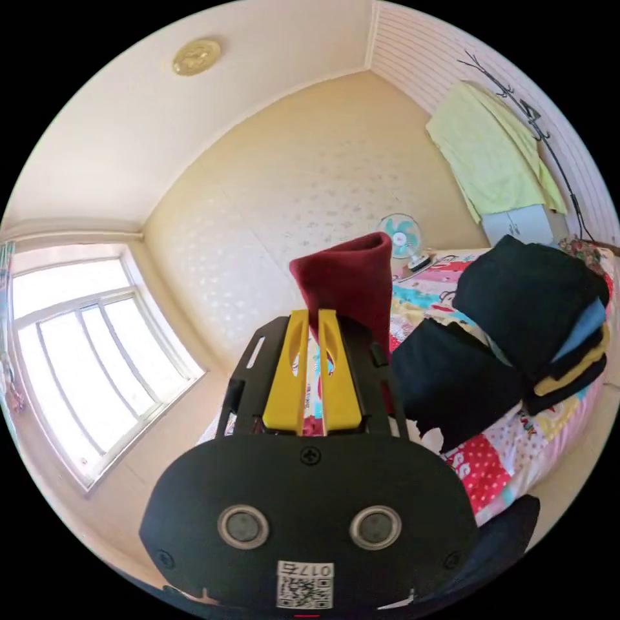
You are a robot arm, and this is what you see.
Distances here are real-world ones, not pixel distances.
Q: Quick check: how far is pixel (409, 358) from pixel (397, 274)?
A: Approximately 134.5 centimeters
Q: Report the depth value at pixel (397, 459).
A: Approximately 4.2 centimeters
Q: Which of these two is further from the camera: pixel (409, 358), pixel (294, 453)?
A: Pixel (409, 358)
